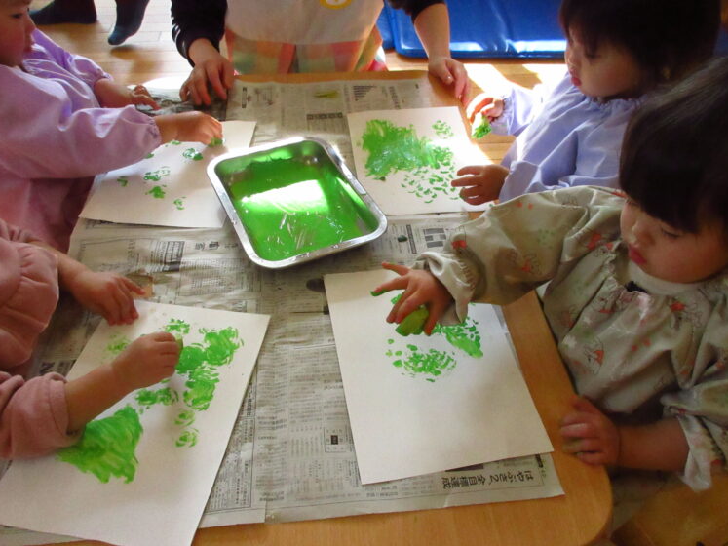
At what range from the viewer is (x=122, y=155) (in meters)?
0.91

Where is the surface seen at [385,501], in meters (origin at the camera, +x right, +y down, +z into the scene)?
(0.02, 0.25, 0.56)

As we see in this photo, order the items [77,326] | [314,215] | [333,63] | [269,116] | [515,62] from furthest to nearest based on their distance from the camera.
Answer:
[515,62]
[333,63]
[269,116]
[314,215]
[77,326]

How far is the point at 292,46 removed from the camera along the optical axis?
126 cm

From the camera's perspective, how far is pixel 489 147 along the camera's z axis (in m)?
1.95

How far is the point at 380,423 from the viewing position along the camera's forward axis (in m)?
0.62

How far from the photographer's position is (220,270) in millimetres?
799

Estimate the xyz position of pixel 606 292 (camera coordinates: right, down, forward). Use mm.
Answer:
(310, 25, 661)

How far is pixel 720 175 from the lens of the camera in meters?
0.49

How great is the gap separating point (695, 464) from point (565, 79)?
73cm

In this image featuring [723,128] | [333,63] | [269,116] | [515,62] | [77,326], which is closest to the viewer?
[723,128]

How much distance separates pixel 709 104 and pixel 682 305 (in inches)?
9.1

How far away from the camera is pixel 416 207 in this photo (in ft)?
2.98

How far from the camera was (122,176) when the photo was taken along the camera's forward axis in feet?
3.08

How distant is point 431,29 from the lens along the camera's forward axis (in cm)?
126

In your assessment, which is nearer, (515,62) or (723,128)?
(723,128)

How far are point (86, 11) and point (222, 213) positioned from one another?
87.6 inches

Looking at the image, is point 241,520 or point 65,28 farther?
point 65,28

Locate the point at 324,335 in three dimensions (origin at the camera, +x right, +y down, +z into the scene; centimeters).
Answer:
(-6, 9, 72)

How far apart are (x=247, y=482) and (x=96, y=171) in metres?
0.62

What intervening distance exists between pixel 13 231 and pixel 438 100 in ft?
2.76

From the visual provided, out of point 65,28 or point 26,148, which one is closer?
point 26,148

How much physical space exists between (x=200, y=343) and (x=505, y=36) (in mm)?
2219
